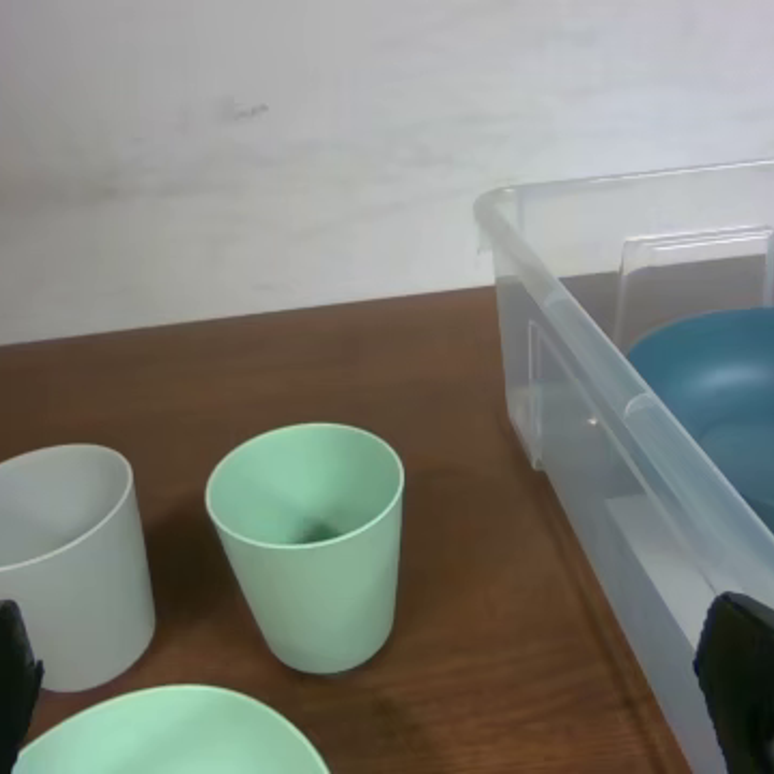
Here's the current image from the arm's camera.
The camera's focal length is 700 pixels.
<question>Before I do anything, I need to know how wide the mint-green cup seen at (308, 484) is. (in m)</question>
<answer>0.065 m</answer>
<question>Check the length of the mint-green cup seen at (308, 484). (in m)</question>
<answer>0.101 m</answer>
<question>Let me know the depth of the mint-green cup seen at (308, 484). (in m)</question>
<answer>0.315 m</answer>
